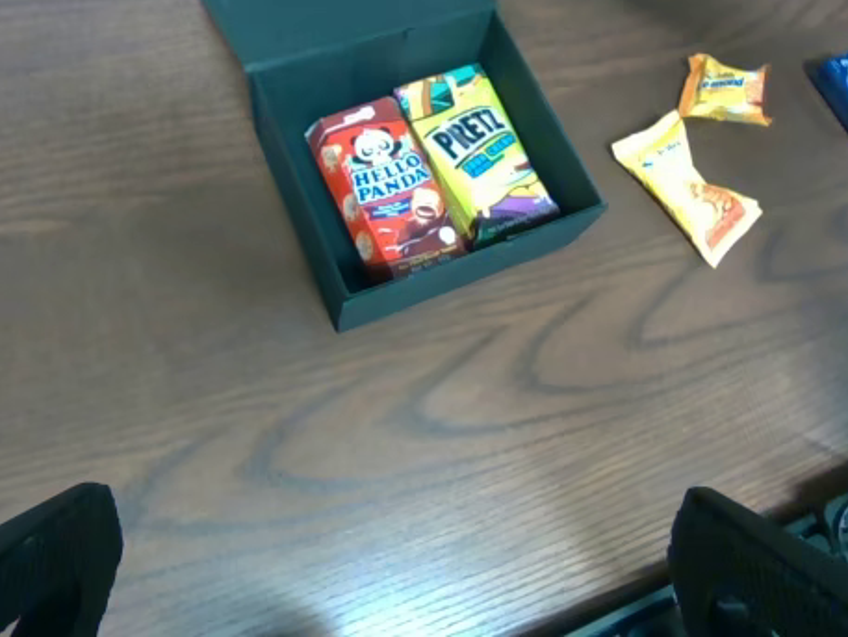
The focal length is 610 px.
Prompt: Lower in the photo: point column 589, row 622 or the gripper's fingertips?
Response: point column 589, row 622

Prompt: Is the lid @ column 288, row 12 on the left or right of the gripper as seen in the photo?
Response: left

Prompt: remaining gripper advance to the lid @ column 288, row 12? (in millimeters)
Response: 434 mm

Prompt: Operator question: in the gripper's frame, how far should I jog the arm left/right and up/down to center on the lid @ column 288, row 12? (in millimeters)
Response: left 78 mm and up 70 mm

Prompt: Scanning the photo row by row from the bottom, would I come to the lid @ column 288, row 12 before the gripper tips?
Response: no

